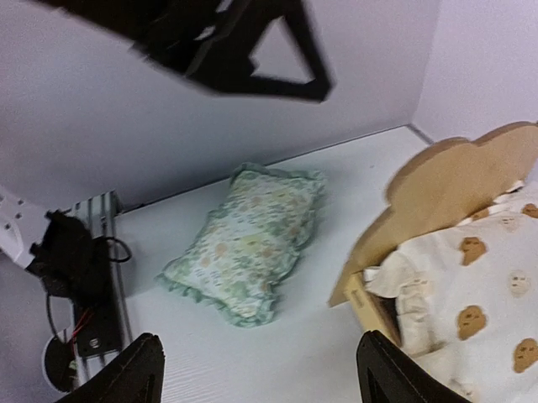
Prompt: If I pad the canvas so the headboard at (456, 176) ends up centred, which side needs the extra padding, left or right? Format: JSON
Response: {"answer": "right"}

Prompt: With x growing to the right, is centre_x minus the headboard at (456, 176)'s x less than zero? Format: JSON
Response: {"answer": "yes"}

